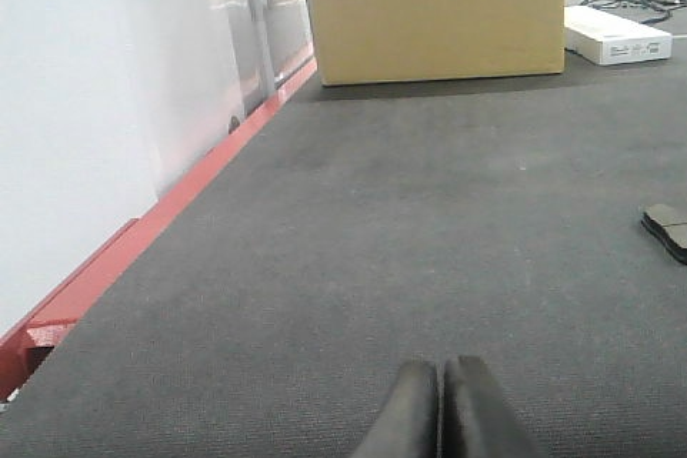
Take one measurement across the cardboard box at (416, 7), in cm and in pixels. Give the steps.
Real size ≈ 44.8 cm
Endpoints: (311, 13), (563, 0)
Size in pixels = √((563 - 311)² + (13 - 0)²) = 252 px
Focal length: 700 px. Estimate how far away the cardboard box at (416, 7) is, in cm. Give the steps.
Depth = focal length · real size / size in pixels = 700 · 44.8 / 252 = 124.4 cm
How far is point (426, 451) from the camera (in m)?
0.092
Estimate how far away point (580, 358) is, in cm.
45.3
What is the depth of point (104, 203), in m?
0.715
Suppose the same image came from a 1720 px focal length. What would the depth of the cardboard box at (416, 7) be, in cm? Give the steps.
Depth = focal length · real size / size in pixels = 1720 · 44.8 / 252 = 305.8 cm
